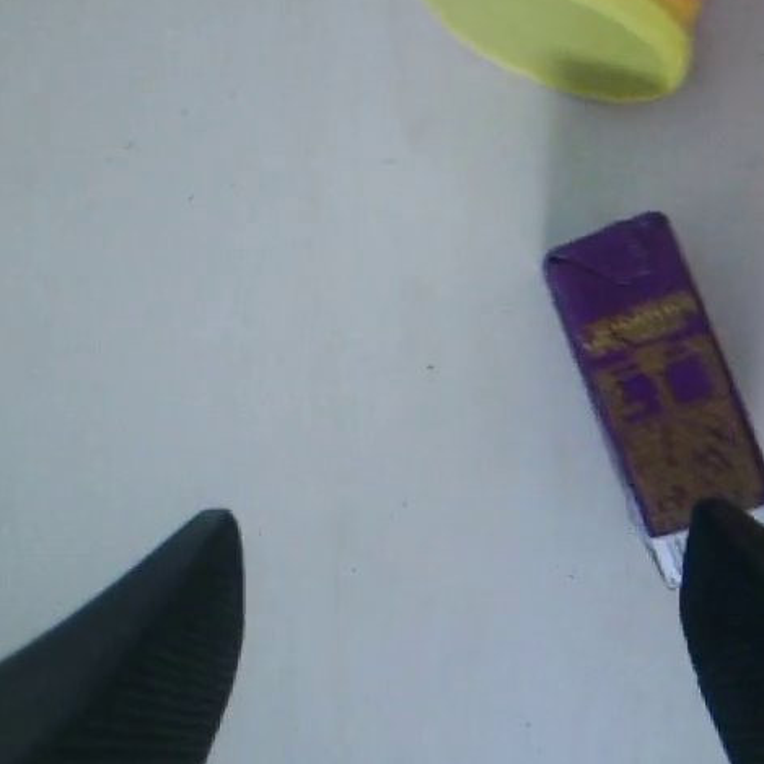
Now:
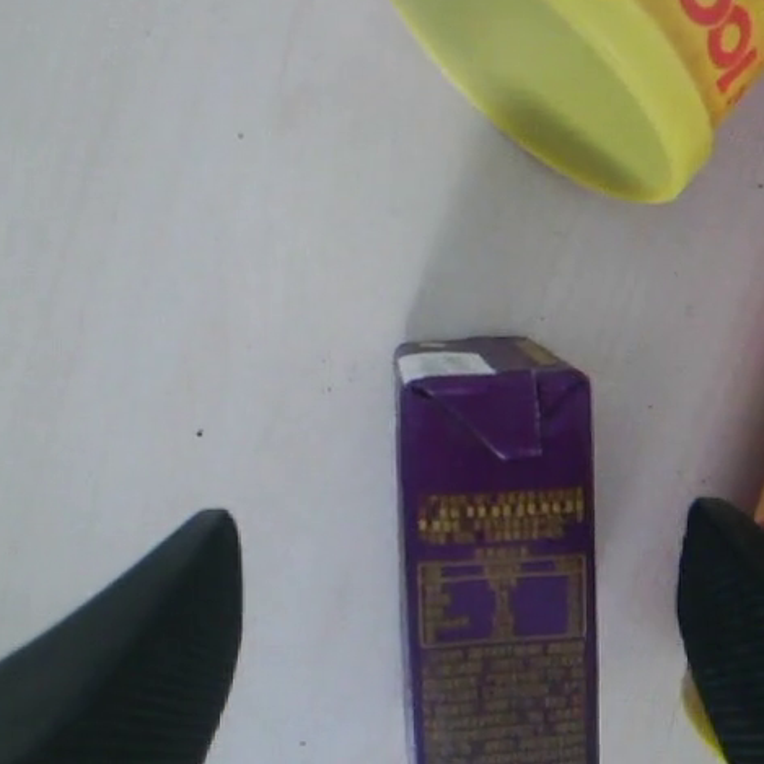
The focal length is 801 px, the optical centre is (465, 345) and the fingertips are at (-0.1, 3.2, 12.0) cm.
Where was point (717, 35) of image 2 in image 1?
out of view
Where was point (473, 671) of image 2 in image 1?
[657, 439]
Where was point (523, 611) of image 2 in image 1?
[677, 386]
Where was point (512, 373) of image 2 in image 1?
[612, 228]
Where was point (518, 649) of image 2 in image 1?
[683, 414]
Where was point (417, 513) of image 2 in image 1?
[580, 340]
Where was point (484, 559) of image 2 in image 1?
[637, 357]
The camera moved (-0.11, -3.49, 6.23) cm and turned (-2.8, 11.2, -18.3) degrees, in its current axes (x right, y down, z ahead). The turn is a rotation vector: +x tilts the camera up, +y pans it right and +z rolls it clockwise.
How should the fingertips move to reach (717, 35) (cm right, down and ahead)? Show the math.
Match in image 1: out of view, so can't triangulate
Estimated depth: about 11.8 cm
Right of the camera = (x - centre x) * depth / focal length = (717 - 465) * 11.8 / 801 = 3.7 cm
Down from the camera = (y - centre y) * depth / focal length = (35 - 345) * 11.8 / 801 = -4.6 cm
From the fingertips = (right, down, depth) - fingertips = (3.7, -4.6, 11.8) - (-0.1, 3.2, 12.0) = (3.8, -7.8, -0.2) cm
Between the fingers? no
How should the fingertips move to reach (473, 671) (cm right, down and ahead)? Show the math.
Match in image 1: (657, 439)
Lens distortion: small
Corrected for the turn = (657, 439) rotated by (2.8, -11.2, 18.3) degrees = (467, 428)
Shift in y = 428 - 671 = -243 px
Pixels from centre = 428 - 345 = 83 px
Depth = (focal length * move down - pixels from centre * move ahead) / shift = (801 * (-3.49) - 83 * 6.23) / (-243) = (-2795.49 - 517.09) / (-243) = -3312.58 / (-243) = 13.6 cm
Right of the camera = (x - centre x) * depth / focal length = (473 - 465) * 13.6 / 801 = 0.1 cm
Down from the camera = (y - centre y) * depth / focal length = (671 - 345) * 13.6 / 801 = 5.5 cm
From the fingertips = (right, down, depth) - fingertips = (0.1, 5.5, 13.6) - (-0.1, 3.2, 12.0) = (0.2, 2.3, 1.6) cm
Between the fingers? no
